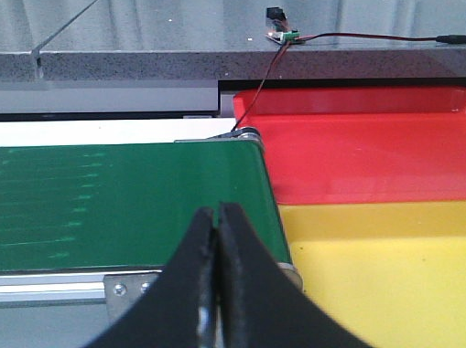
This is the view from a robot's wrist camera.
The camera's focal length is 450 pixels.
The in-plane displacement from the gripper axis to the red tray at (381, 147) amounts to 190 millimetres to the right and 140 millimetres down.
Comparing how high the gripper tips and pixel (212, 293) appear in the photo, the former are higher.
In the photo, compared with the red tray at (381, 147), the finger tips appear lower.
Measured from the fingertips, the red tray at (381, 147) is 437 millimetres away.
